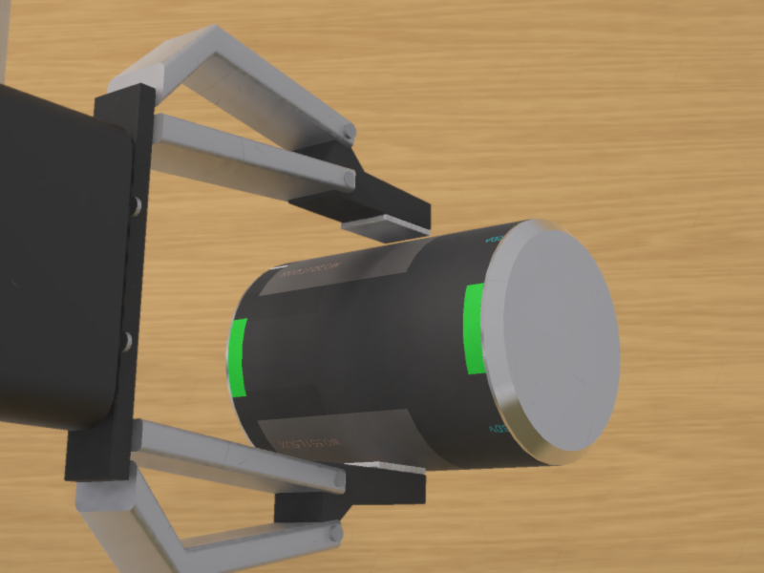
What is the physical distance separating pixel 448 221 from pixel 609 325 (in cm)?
113.1

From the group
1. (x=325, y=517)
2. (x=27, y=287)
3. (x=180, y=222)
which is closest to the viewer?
(x=27, y=287)

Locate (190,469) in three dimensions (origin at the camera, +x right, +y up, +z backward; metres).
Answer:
(-0.050, -0.047, -0.337)

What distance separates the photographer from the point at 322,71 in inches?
63.33

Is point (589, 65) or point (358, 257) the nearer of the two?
point (358, 257)

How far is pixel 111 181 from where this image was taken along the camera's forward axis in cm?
31.4

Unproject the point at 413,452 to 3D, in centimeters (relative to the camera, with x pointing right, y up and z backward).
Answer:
(1.0, -5.0, -39.4)

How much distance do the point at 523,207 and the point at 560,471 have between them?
12.52 inches

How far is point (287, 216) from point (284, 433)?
113.3 cm

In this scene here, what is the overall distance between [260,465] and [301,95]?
107 millimetres

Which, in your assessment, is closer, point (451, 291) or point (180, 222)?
point (451, 291)

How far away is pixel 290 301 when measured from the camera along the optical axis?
1.362 feet

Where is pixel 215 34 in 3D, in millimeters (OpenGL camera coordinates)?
(-45, 68, -350)

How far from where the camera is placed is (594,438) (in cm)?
39.3

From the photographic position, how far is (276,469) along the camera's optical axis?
346mm

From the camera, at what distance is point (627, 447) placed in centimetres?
144.0

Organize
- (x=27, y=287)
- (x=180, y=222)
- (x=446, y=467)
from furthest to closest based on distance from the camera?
(x=180, y=222) > (x=446, y=467) > (x=27, y=287)

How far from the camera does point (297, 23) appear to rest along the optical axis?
1633mm

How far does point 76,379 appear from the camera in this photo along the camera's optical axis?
0.981 feet

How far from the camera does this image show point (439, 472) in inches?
56.30

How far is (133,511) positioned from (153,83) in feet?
0.357

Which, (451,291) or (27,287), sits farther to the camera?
(451,291)

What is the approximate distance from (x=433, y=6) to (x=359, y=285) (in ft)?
4.246
